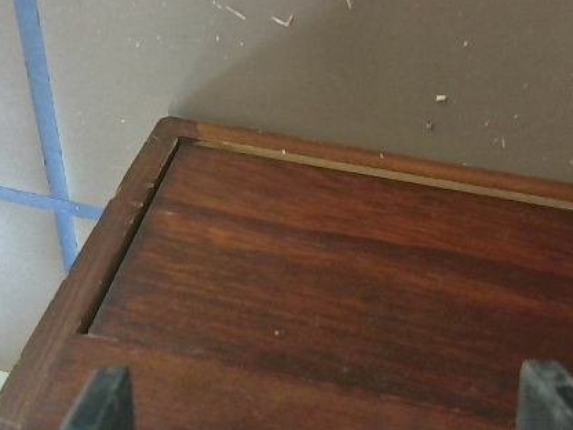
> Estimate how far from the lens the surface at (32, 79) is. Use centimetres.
It's 27.7 cm away.
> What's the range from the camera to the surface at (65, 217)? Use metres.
It's roughly 0.335 m from the lens.
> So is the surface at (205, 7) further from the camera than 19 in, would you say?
nope
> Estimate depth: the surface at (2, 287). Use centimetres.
About 39.0 cm from the camera.
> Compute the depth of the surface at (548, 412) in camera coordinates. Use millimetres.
Around 125 mm.
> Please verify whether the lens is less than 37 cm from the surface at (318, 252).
yep
